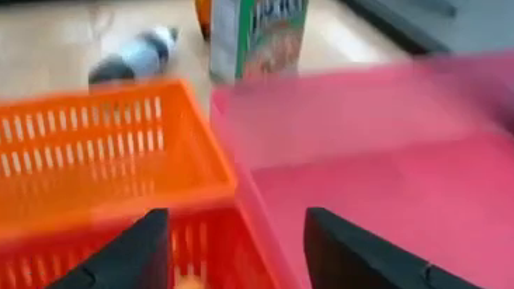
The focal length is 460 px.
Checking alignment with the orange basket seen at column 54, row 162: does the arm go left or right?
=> left
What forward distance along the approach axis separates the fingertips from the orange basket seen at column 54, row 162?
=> 18.9 centimetres
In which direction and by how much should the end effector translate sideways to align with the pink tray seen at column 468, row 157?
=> right: 18.9 centimetres
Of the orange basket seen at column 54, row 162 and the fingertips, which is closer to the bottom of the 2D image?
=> the fingertips
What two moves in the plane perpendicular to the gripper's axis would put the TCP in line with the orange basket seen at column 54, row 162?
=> left: 10.5 centimetres / down: 6.1 centimetres
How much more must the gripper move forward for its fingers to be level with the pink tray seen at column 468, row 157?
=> 21.1 centimetres
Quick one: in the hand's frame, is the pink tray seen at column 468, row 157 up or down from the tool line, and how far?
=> down: 6.6 centimetres
